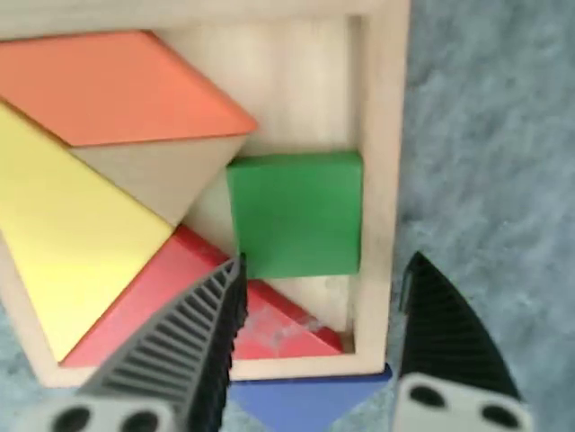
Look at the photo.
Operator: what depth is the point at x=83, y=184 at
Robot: Its depth is about 100 mm.
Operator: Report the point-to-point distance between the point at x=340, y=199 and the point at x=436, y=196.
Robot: About 25 mm apart.
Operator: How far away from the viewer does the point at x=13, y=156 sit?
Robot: 96 mm, roughly.
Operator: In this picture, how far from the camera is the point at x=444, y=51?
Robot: Depth: 88 mm.
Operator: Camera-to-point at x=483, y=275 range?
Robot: The depth is 123 mm.
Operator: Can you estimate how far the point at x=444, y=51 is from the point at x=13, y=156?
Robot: Straight line: 100 mm.
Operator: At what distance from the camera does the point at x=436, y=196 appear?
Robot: Close to 108 mm.
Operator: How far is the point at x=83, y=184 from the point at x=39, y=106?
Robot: The distance is about 20 mm.
